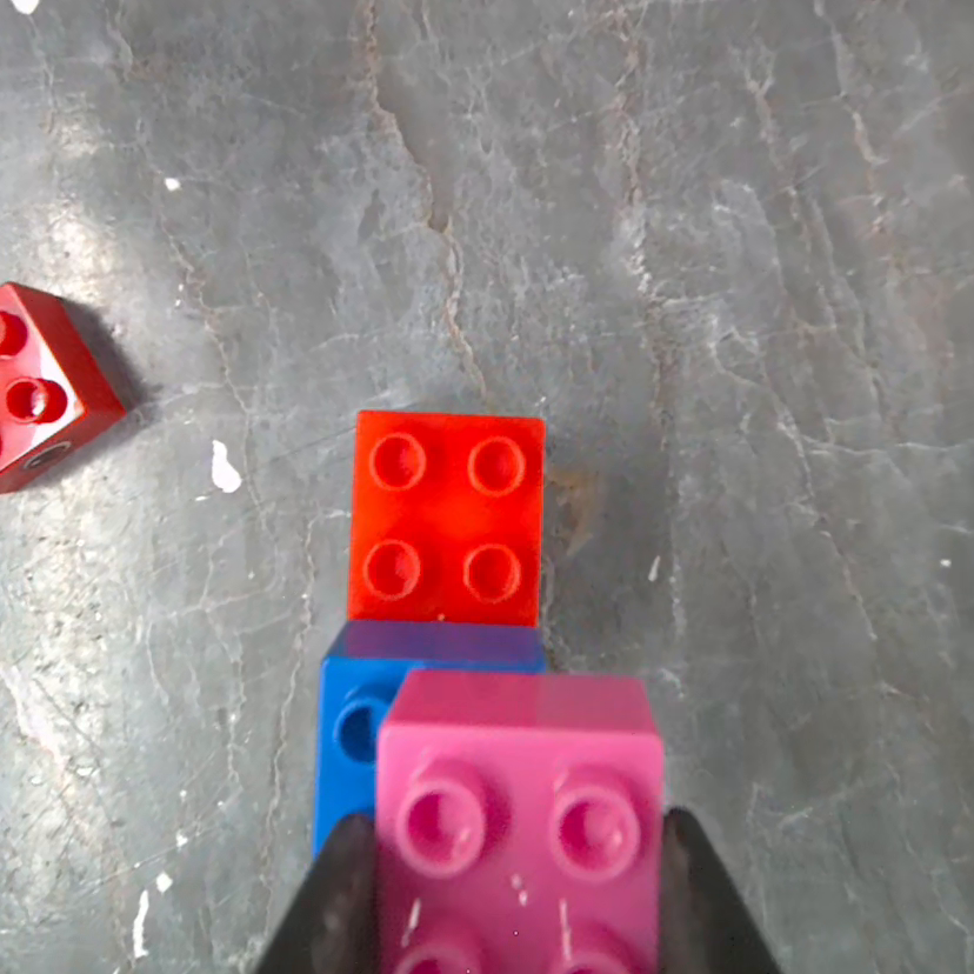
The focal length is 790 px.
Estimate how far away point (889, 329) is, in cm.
19.5
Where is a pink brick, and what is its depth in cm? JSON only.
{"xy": [516, 760], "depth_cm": 8.7}
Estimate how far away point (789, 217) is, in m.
0.195
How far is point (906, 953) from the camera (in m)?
0.188
